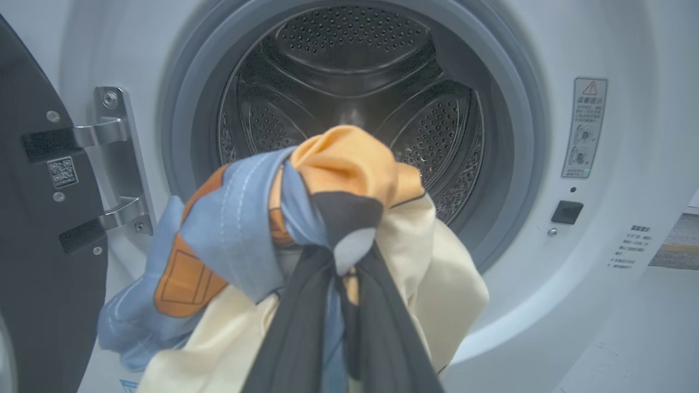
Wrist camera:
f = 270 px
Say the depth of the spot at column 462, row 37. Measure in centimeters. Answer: 18.2 cm
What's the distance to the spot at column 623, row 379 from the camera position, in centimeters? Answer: 58.4 cm
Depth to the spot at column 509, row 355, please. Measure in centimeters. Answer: 29.7 cm
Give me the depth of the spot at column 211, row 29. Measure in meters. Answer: 0.184 m
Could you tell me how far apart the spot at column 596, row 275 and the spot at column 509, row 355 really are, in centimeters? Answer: 12.9 cm
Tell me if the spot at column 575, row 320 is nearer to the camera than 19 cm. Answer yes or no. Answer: No
